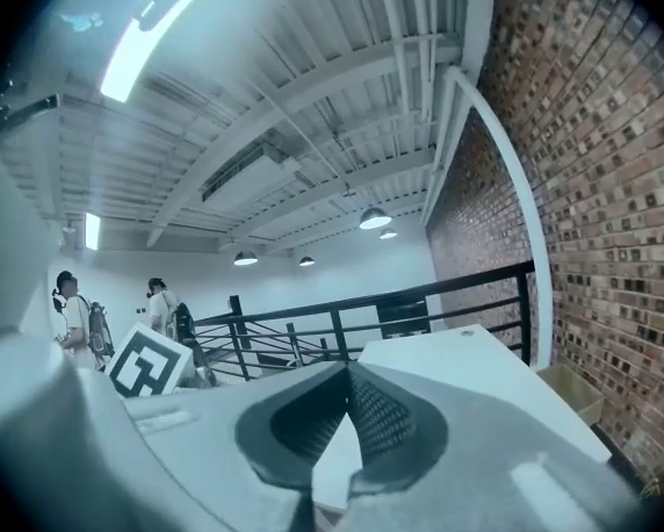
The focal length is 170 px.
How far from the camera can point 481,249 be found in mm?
1754

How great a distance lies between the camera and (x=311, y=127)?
6.207 ft

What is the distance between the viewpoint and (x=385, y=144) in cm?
237.6

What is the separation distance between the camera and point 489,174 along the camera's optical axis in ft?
3.85

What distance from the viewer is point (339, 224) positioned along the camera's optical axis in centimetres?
517.5

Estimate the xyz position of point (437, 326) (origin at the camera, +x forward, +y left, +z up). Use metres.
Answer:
(5.371, -3.680, -2.136)

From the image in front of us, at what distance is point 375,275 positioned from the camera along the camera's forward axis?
5638mm

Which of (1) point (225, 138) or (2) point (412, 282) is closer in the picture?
(1) point (225, 138)

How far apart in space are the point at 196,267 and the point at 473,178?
5759 millimetres

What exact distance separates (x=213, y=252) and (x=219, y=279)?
2.518ft

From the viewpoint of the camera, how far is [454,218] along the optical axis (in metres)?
2.50

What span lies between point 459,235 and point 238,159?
3465 mm

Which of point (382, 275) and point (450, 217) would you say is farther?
point (382, 275)

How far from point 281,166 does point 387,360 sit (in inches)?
91.66

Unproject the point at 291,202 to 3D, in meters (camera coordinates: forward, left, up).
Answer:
(3.527, 0.829, 1.297)

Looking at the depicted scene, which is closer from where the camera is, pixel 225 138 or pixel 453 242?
pixel 225 138

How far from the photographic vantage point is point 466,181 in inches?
67.07

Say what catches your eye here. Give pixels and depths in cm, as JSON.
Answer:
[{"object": "table", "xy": [464, 358], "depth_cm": 48.0}]
